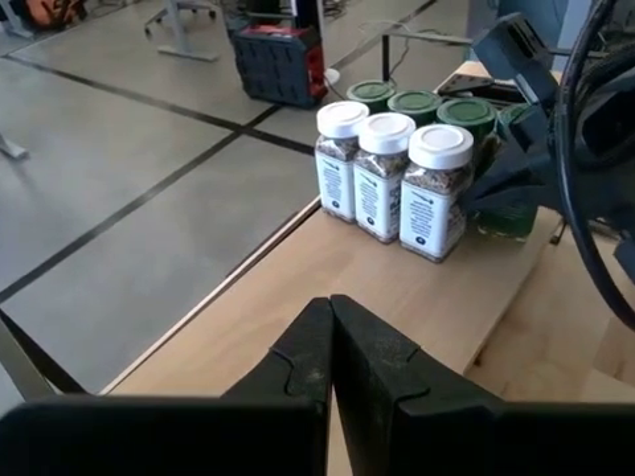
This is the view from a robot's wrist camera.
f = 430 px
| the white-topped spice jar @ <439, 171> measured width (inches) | 1.6 |
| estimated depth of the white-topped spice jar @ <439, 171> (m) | 0.309 |
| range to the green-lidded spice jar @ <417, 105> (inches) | 13.9 |
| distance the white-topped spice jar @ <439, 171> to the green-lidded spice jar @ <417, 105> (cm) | 7.6 |
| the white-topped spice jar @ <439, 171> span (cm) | 10.8 |
